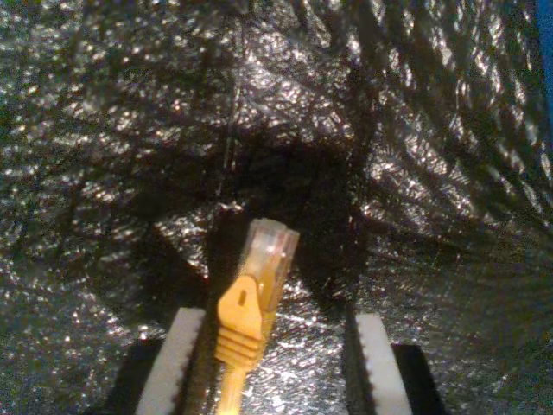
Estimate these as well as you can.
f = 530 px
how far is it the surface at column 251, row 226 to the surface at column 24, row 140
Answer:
roughly 5.5 cm
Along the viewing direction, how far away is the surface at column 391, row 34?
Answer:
Roughly 12.8 cm.
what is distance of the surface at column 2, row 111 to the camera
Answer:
Around 11.5 cm.
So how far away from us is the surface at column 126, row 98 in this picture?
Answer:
That's 12.0 cm.
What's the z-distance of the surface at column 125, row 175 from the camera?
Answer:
It's about 12.6 cm away.
